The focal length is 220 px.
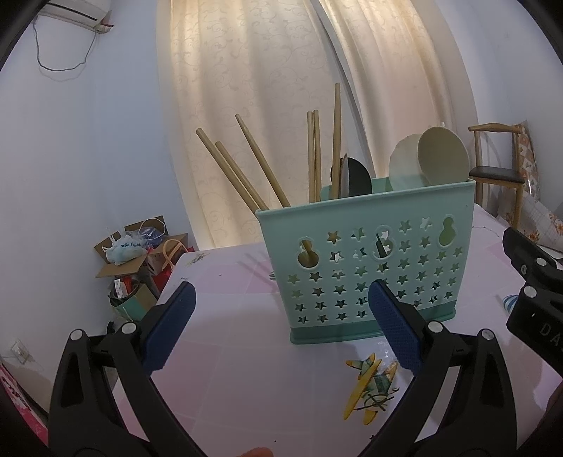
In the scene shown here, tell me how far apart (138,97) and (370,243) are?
1741mm

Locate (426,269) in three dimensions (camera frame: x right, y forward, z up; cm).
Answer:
(10.4, 12.7, -3.3)

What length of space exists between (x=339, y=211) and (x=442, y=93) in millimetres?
1877

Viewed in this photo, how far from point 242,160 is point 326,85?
2.325 ft

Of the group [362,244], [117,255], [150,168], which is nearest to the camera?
[362,244]

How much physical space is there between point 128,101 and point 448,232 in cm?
183.8

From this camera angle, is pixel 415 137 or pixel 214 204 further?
pixel 214 204

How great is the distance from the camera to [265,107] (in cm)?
120.4

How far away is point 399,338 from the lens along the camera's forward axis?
0.230 ft

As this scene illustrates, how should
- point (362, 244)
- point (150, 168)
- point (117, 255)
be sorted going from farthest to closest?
point (150, 168) > point (117, 255) > point (362, 244)

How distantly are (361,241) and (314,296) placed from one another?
53mm

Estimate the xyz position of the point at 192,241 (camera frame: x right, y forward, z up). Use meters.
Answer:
(-0.553, 1.263, -0.109)

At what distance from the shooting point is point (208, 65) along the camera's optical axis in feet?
4.009

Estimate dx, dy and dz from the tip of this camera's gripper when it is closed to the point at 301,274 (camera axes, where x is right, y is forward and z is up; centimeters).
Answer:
(1.4, 1.5, 0.0)

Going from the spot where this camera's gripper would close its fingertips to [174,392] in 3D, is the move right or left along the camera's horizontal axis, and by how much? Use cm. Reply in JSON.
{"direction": "left", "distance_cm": 10.9}

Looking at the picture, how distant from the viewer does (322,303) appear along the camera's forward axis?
0.499 ft

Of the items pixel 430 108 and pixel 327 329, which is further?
pixel 430 108

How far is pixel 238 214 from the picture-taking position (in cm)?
135.4

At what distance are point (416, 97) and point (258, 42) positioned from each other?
120.8cm

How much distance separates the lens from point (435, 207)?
0.111 meters

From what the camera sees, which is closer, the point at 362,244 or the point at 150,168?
the point at 362,244

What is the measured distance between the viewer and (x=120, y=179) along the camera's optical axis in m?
1.193

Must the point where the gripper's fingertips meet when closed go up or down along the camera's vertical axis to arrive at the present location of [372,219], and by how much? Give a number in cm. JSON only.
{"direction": "up", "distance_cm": 3.8}

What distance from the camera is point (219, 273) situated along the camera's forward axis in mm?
348

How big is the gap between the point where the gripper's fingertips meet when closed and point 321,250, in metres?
0.032

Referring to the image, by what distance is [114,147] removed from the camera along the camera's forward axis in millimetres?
1152

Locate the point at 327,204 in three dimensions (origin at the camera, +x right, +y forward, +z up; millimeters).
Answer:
(27, 124, 11)
